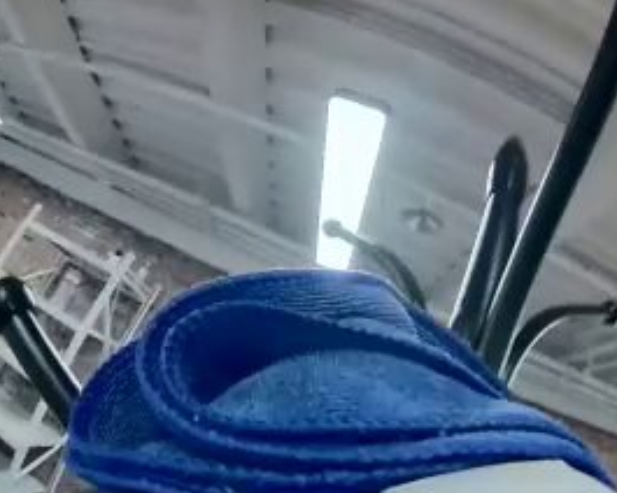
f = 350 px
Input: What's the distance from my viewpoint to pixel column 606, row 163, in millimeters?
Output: 1025 millimeters
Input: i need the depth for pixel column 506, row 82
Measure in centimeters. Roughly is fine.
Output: 121 centimeters
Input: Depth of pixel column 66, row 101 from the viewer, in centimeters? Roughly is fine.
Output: 224 centimeters
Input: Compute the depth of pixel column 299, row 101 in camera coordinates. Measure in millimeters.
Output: 1808 millimeters
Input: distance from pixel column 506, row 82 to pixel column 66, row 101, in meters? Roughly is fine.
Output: 2.73 meters
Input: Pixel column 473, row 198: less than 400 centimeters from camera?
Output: yes
